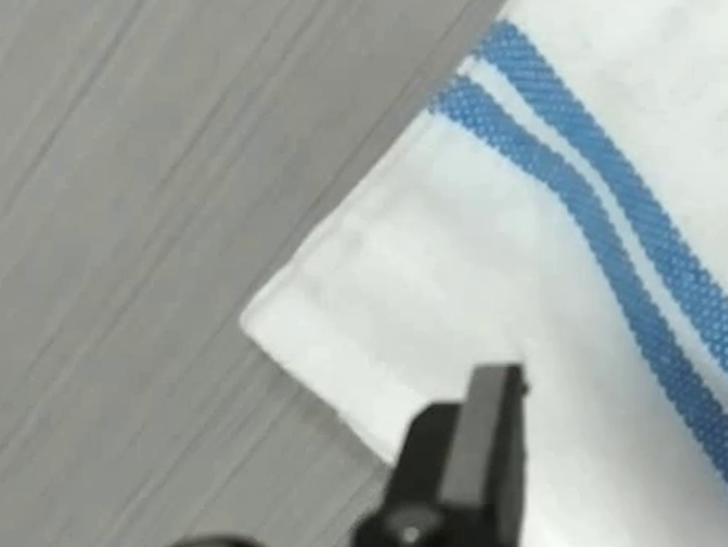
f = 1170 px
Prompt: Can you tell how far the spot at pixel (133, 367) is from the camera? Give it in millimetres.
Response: Around 286mm.

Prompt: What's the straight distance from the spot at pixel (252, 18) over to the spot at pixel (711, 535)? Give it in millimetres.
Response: They're about 138mm apart.

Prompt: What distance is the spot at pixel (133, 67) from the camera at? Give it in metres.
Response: Depth: 0.261m.

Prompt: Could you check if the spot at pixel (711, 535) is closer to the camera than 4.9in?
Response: No

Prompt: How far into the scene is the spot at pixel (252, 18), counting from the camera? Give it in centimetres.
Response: It's about 24.9cm away.

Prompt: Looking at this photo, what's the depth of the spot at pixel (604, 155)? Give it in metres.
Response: Close to 0.197m.

